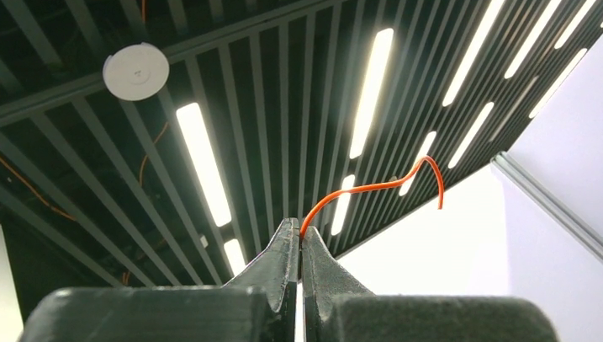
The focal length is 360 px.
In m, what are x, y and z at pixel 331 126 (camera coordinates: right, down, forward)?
(0.208, -0.302, 2.519)

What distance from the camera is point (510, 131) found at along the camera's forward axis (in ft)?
14.519

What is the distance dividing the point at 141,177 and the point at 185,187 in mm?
298

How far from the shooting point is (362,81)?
232.3 cm

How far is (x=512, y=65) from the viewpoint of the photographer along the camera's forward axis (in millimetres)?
3397

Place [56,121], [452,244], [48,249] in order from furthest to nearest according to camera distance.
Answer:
[48,249]
[56,121]
[452,244]

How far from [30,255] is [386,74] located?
2.377m

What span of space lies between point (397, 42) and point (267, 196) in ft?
4.476

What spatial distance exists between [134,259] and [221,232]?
0.611 meters

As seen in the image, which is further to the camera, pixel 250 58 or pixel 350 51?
pixel 350 51

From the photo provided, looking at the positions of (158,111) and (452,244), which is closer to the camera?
(452,244)

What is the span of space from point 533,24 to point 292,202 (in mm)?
2528

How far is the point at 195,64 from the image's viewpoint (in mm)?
1558

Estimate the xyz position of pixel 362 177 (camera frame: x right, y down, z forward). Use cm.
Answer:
(56.6, 6.0, 335.5)

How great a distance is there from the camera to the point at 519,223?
34.35 inches

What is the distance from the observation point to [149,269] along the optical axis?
2557mm

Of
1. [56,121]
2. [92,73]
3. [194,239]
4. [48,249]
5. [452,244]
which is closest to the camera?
[452,244]

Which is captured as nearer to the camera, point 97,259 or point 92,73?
point 92,73

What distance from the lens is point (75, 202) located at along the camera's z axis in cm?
187.1

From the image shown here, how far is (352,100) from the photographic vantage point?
7.947 ft

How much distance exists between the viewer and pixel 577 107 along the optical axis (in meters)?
0.762

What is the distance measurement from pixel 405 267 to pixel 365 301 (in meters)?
0.829

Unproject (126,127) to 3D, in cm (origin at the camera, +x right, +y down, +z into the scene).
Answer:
(-80.5, -19.8, 167.5)
